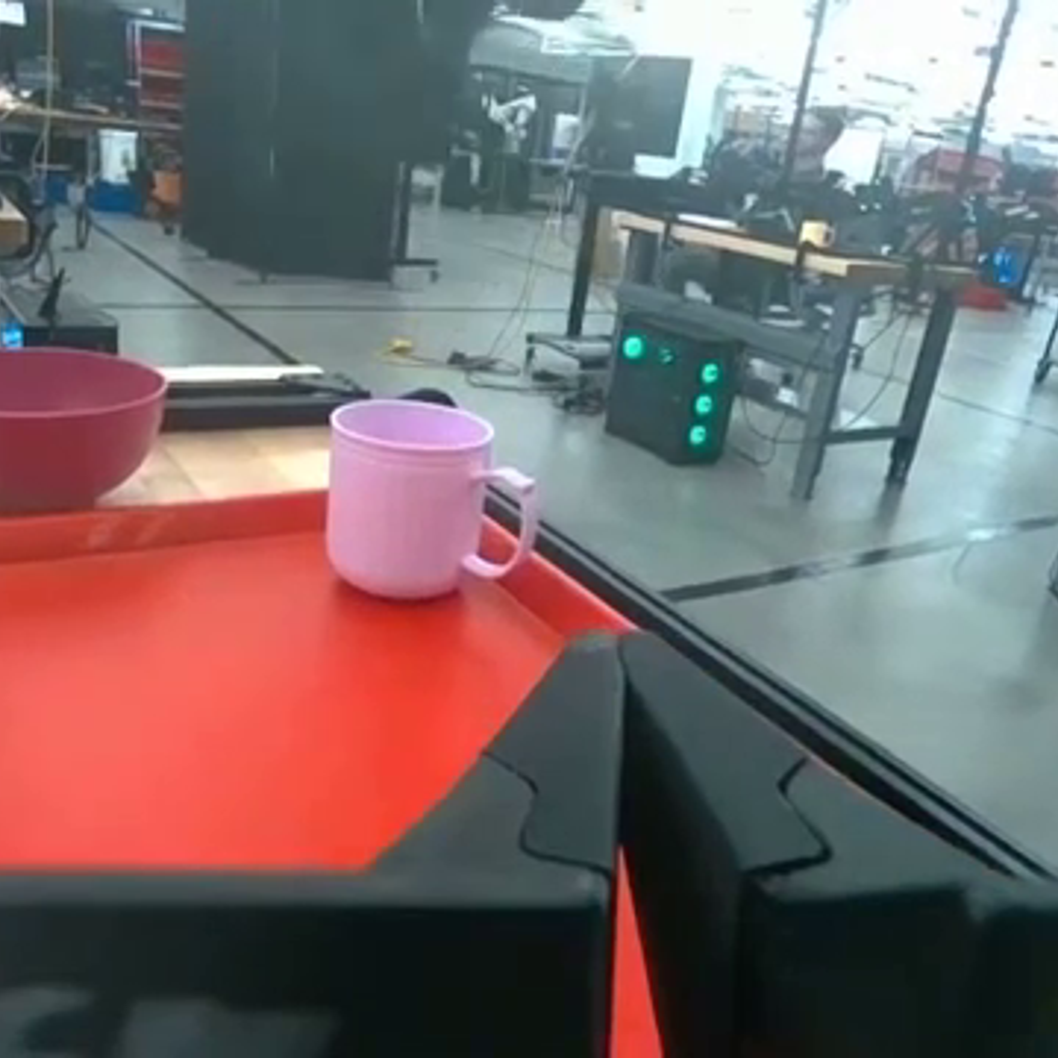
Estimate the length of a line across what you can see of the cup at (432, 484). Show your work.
Actual size ~ 11.3 cm
Endpoints: (432, 404), (432, 598)
Apparent size = 598 - 404 = 194 px
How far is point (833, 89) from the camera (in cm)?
499.5
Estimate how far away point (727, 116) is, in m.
4.762
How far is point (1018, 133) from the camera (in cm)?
529.4
